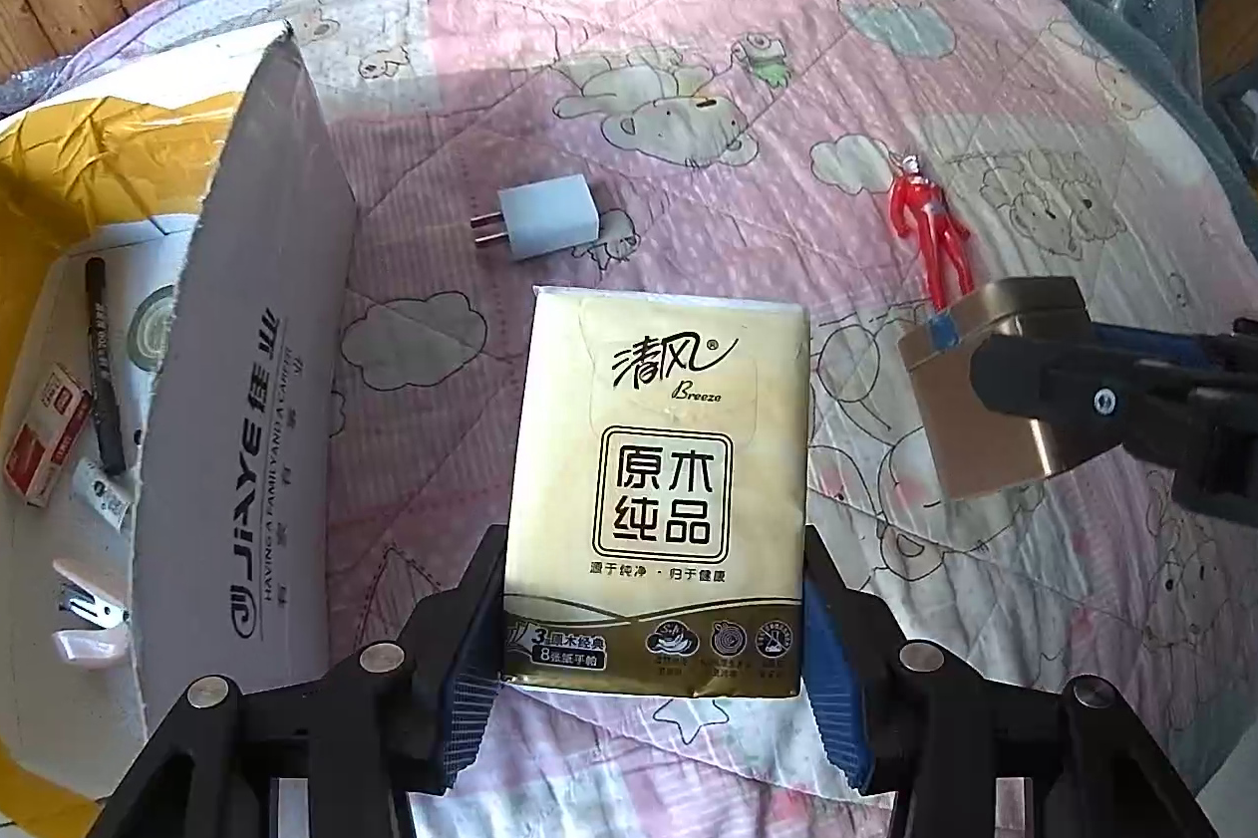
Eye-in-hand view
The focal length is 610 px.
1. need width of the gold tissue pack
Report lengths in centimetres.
5 cm
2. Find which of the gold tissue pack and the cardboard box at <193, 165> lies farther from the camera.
The cardboard box
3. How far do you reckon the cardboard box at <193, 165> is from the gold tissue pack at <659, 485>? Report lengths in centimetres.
27 cm
